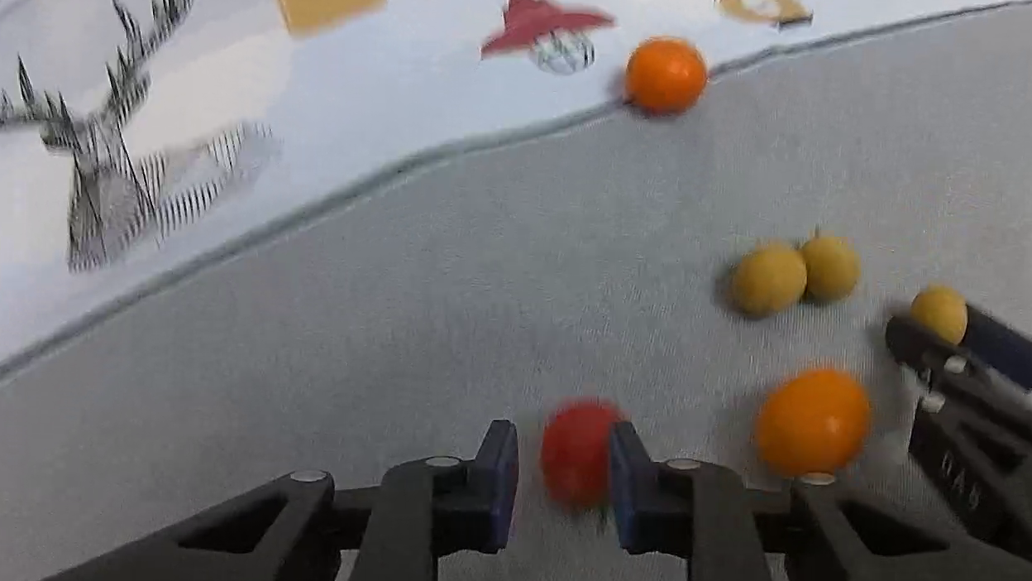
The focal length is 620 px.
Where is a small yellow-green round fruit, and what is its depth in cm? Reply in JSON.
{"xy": [769, 280], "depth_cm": 21.2}
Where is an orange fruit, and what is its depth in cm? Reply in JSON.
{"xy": [814, 419], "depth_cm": 16.9}
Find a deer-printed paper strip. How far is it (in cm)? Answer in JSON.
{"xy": [126, 198], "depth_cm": 24.3}
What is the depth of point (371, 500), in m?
0.094
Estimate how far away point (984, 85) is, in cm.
31.3
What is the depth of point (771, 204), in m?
0.250
